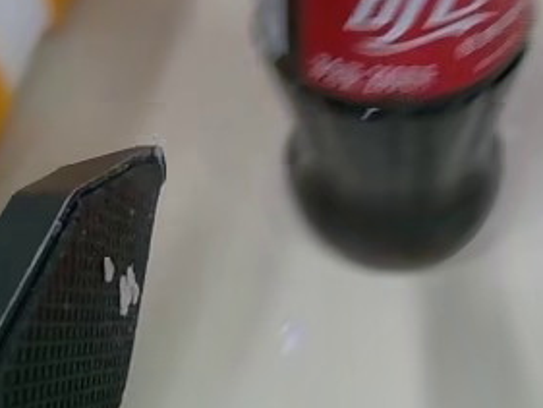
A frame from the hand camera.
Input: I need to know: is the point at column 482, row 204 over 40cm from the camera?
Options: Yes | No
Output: No
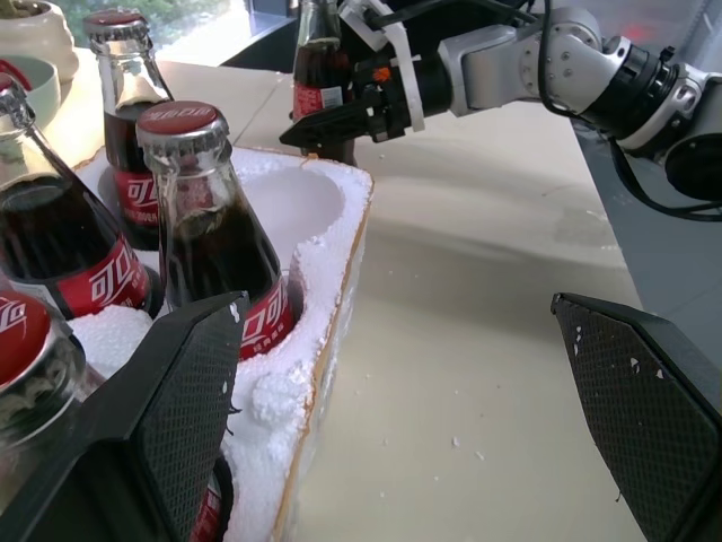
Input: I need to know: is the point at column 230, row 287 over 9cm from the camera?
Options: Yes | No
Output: Yes
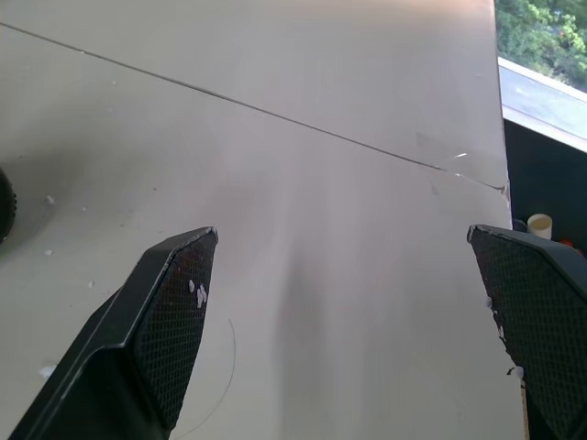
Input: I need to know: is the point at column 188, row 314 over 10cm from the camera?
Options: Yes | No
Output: No
